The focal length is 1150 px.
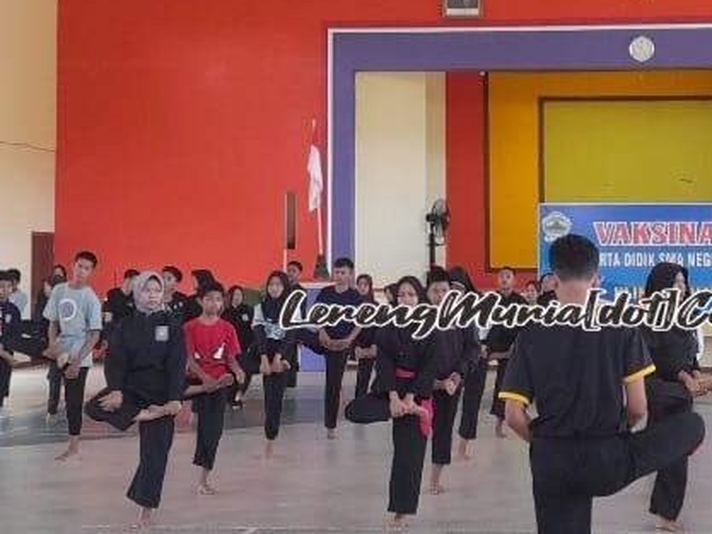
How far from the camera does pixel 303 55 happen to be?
19829mm

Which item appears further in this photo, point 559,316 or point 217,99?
point 217,99

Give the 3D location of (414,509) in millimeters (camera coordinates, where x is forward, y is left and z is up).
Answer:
(6876, -347, -1449)

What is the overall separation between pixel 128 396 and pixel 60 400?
8166 mm

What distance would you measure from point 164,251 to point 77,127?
262cm

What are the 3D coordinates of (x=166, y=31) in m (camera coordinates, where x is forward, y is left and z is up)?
(20.40, 3.13, 3.97)

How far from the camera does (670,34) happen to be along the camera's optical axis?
60.6 feet

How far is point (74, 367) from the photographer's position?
35.3 feet

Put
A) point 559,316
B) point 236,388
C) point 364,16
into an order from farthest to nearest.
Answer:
1. point 364,16
2. point 236,388
3. point 559,316

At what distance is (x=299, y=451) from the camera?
10.5 metres

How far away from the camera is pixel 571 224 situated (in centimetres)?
1800

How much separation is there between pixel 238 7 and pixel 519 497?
1397 cm

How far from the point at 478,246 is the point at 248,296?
6.87m

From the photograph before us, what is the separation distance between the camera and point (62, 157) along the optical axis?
20750 millimetres

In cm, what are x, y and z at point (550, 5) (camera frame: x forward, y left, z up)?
(1895, -321, 431)

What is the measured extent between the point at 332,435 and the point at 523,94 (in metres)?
12.9

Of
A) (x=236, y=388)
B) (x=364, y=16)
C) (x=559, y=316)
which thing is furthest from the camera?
(x=364, y=16)

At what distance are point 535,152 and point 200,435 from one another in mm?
15278

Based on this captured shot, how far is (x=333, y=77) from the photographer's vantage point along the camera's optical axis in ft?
64.7

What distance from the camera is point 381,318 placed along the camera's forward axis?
24.9 feet

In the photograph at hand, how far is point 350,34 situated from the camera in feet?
64.6

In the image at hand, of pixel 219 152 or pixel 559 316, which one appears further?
pixel 219 152

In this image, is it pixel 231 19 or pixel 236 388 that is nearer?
pixel 236 388
